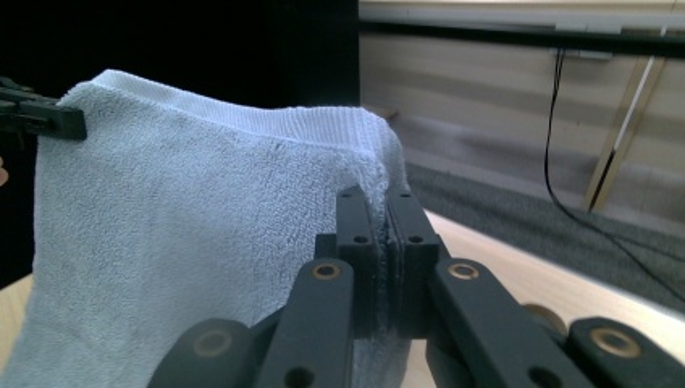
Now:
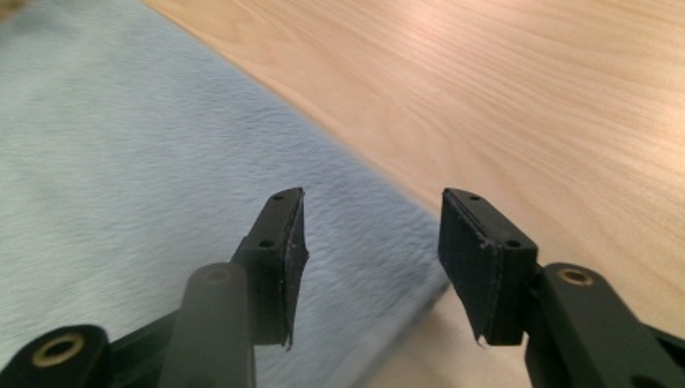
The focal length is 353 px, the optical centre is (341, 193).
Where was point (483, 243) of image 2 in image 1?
on the gripper
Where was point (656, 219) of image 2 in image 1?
out of view
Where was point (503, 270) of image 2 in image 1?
on the gripper
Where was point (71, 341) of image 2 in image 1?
on the gripper
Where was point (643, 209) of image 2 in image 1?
out of view
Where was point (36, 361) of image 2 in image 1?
on the gripper
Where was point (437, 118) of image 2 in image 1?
out of view
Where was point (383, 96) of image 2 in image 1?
out of view
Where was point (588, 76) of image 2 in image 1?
out of view
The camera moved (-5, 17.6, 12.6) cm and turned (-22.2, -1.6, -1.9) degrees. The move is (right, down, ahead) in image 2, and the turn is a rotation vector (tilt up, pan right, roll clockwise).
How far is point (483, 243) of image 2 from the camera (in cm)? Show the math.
Match in image 1: it moves with the camera, so can't triangulate
Estimated depth ≈ 7.5 cm
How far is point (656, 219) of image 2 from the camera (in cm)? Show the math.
Match in image 1: out of view, so can't triangulate
Estimated depth ≈ 14.3 cm
